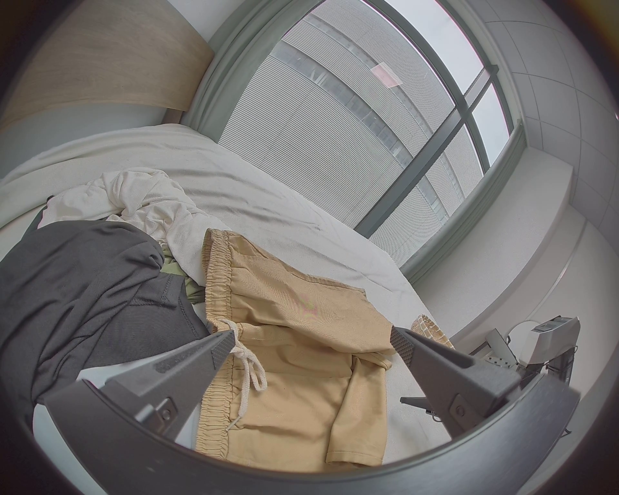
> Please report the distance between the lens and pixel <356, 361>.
Roughly 0.258 m.
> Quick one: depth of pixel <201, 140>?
Roughly 0.671 m.
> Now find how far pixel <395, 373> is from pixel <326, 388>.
Roughly 0.232 m.
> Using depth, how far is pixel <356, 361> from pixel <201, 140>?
Roughly 1.074 m.
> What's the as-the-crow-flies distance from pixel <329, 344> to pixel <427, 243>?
Roughly 1.840 m.
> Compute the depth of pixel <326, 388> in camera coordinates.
Roughly 0.202 m.
